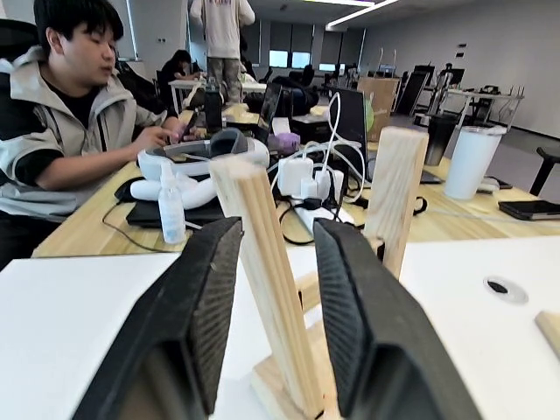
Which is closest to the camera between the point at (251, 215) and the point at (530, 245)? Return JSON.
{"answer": "point at (251, 215)"}
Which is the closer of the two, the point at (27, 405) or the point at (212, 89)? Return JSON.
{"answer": "point at (27, 405)"}
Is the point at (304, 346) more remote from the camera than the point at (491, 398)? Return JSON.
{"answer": false}
